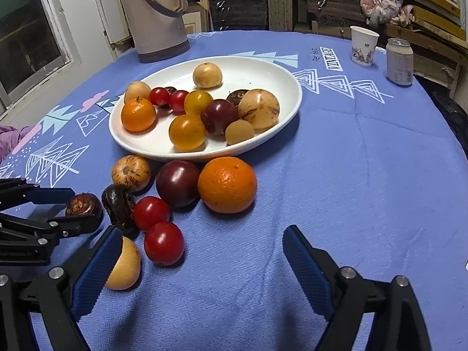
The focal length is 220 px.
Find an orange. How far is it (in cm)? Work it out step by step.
Location: (227, 185)
Opposite edges: (197, 185), (257, 185)
Apparent span = 257 - 197 = 60 px
Real span ≈ 4.6 cm
Depth = focal length · real span / apparent span = 220 · 4.6 / 60 = 16.9 cm
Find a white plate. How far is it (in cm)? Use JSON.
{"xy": [241, 72], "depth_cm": 33.5}
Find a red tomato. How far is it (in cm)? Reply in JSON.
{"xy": [163, 239], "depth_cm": 14.4}
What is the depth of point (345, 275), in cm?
6.5
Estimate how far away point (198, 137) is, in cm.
21.4
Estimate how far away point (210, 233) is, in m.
0.170
